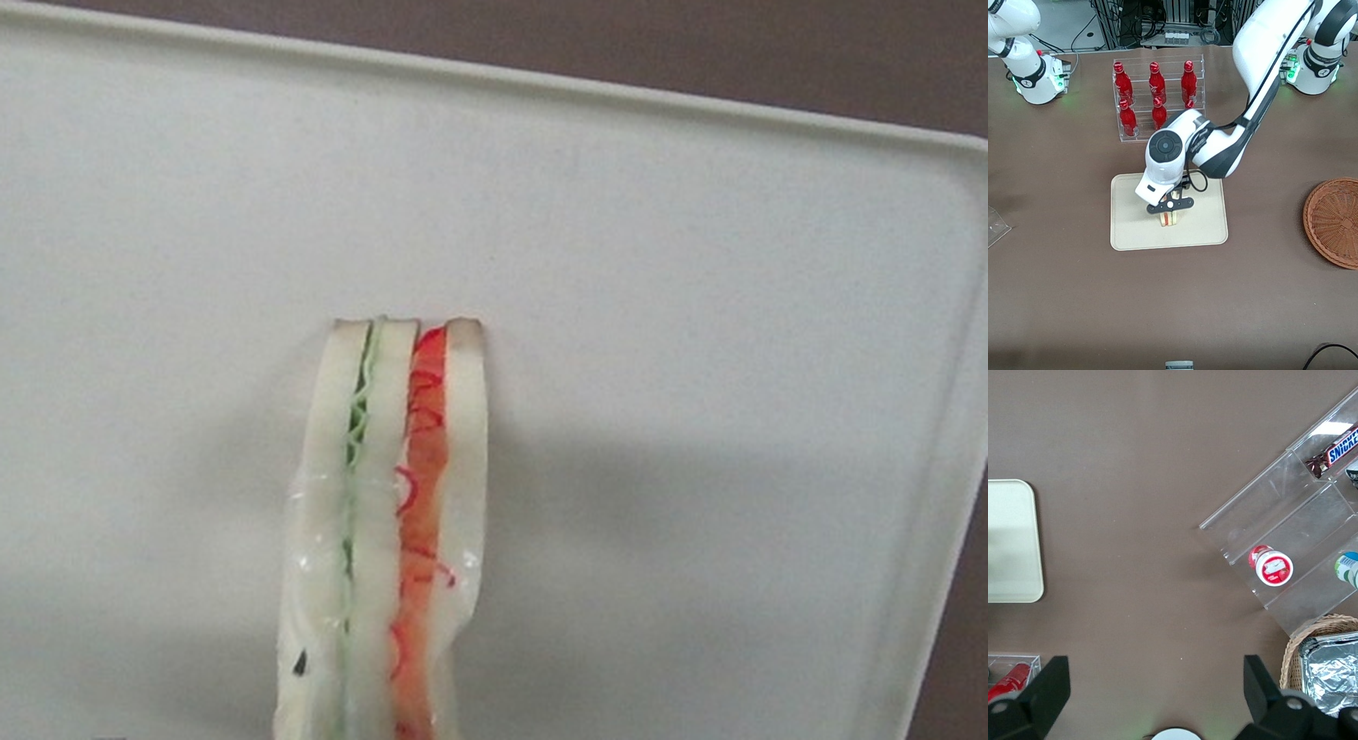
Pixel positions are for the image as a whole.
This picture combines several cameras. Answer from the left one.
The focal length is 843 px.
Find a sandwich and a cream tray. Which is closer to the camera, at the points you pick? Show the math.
Sandwich: pixel (384, 587), depth ≈ 20.9 cm
Cream tray: pixel (14, 393), depth ≈ 25.6 cm
Depths: 20.9 < 25.6
Answer: sandwich
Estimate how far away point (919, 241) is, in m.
0.256
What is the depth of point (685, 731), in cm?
29.6
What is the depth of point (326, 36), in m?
0.237
